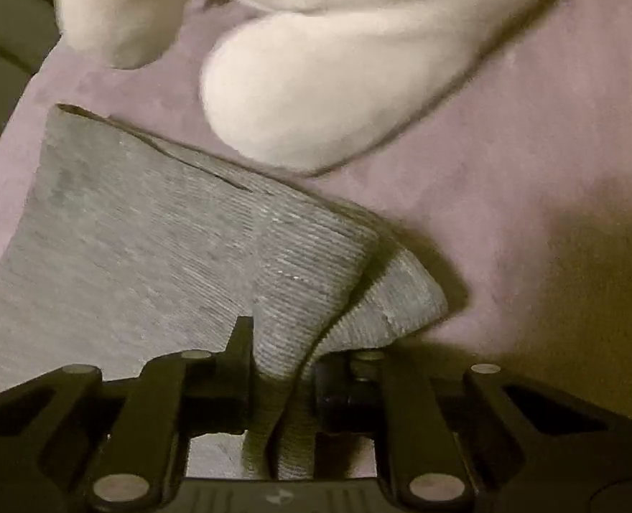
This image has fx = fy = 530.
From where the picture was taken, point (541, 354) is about 15.2 cm away.
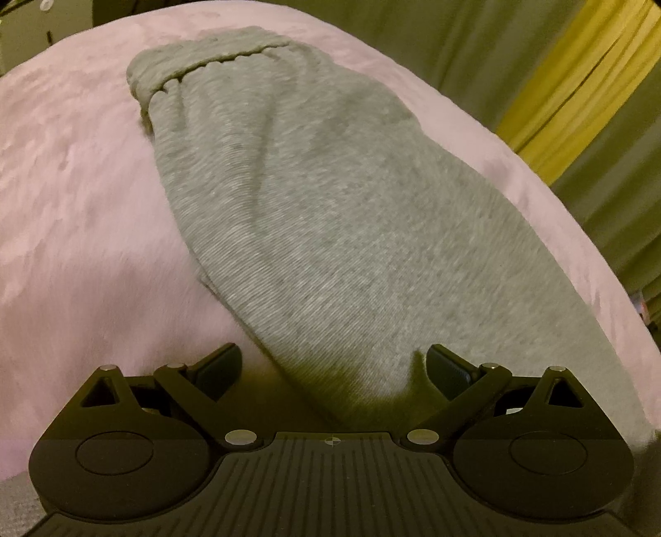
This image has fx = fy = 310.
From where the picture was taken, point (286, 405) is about 14.6 cm away.
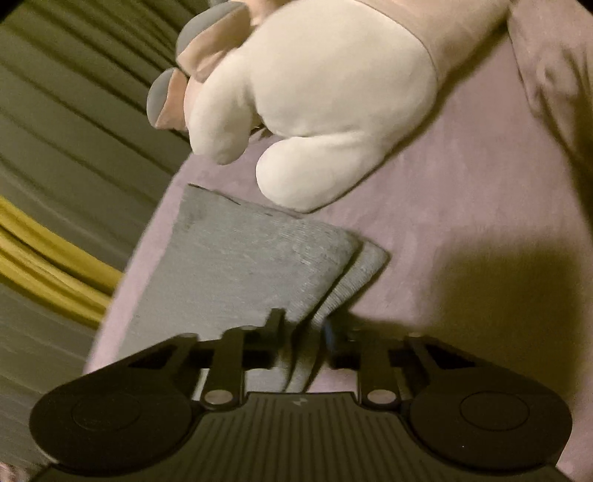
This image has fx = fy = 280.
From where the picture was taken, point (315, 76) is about 16.4 cm away.
